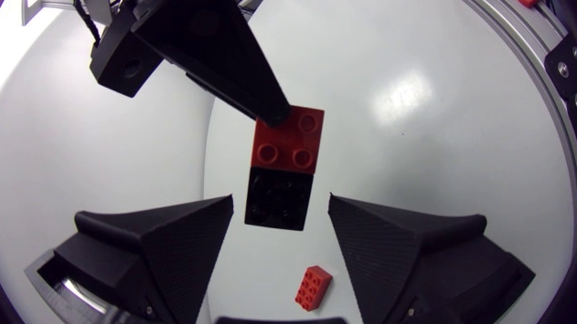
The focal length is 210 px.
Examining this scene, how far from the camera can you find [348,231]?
0.10m

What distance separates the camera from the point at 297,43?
0.40 metres

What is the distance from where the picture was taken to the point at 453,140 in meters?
0.15

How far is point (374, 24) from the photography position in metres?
0.24

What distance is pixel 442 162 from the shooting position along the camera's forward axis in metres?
0.16

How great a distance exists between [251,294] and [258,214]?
1.248 ft

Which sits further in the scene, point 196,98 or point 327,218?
point 196,98

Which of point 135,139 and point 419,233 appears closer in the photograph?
point 419,233

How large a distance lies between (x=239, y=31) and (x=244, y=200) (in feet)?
1.39

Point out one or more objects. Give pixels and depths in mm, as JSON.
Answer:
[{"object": "black brick", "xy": [275, 200], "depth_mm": 102}, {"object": "loose red brick", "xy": [312, 288], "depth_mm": 233}]

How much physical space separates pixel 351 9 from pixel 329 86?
0.16 m

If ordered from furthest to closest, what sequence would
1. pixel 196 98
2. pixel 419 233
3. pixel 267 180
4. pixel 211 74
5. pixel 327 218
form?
pixel 196 98 → pixel 327 218 → pixel 267 180 → pixel 211 74 → pixel 419 233

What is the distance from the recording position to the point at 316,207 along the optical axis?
0.29 meters

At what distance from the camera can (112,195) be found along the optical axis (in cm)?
51.9

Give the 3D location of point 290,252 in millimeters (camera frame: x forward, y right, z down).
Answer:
(312, 4, 145)

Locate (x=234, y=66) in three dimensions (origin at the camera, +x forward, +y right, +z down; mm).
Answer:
(75, -22, -38)

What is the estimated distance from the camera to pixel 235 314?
1.350 feet

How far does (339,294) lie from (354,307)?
0.03m
